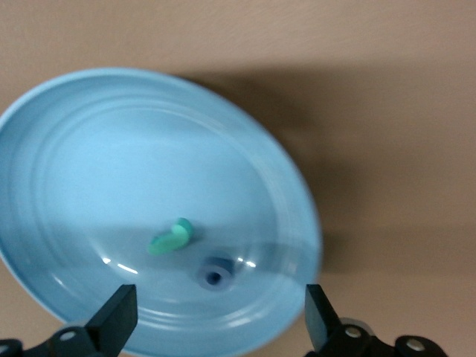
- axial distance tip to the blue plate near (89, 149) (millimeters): 9
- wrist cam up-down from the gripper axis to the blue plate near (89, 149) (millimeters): up: 81
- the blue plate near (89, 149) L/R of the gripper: left
